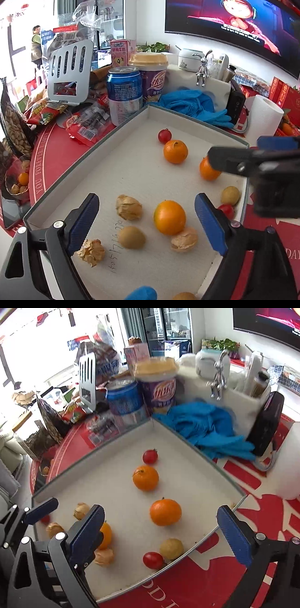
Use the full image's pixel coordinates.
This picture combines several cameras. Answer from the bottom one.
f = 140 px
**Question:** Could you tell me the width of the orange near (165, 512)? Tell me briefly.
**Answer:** My estimate is 36 mm.

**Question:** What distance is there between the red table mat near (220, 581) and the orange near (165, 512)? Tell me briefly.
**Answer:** Somewhere around 117 mm.

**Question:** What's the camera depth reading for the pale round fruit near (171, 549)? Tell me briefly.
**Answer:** Close to 134 mm.

